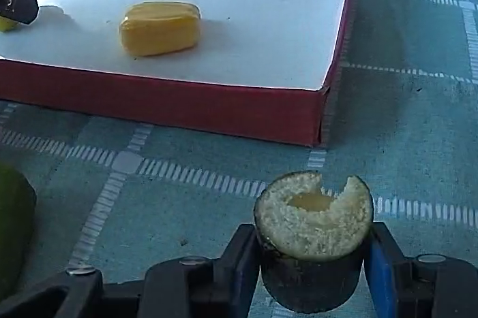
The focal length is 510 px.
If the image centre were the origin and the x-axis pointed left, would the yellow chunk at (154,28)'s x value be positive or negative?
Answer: positive
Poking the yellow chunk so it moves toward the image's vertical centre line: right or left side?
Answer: left
